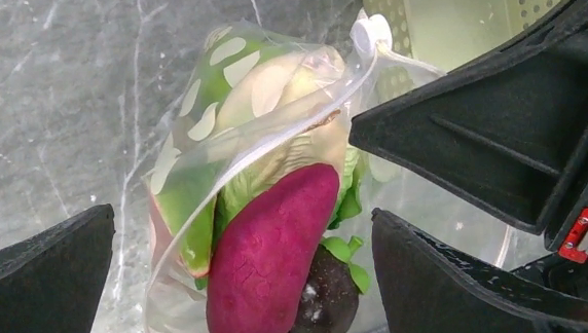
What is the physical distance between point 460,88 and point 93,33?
0.334 m

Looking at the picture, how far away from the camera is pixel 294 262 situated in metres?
0.224

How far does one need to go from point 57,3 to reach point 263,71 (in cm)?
24.6

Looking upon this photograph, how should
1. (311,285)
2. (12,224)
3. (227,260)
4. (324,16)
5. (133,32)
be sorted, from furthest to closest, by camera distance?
(324,16) → (133,32) → (12,224) → (311,285) → (227,260)

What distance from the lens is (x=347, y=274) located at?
10.13 inches

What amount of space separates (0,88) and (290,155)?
0.278 metres

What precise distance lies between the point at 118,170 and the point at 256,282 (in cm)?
22.8

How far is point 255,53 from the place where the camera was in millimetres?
262

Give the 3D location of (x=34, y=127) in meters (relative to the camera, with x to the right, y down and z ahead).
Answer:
(-0.223, -0.033, 0.364)

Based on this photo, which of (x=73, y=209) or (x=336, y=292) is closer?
(x=336, y=292)

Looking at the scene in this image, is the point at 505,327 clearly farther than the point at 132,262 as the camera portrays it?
No

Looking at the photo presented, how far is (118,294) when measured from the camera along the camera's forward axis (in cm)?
38.7

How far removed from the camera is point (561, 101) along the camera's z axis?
0.153 meters

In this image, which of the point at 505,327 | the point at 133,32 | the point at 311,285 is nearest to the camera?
the point at 505,327

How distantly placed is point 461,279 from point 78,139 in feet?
1.198

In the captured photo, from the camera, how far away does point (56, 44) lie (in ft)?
1.214

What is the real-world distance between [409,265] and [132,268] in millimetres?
335

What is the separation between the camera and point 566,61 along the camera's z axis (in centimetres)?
14.6

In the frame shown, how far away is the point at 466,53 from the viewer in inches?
20.45

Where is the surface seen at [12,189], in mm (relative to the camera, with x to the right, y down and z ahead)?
(-239, 20, 357)

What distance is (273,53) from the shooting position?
0.830ft

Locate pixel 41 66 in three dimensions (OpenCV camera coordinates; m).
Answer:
(-0.218, -0.087, 0.366)

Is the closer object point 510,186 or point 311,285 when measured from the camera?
point 510,186
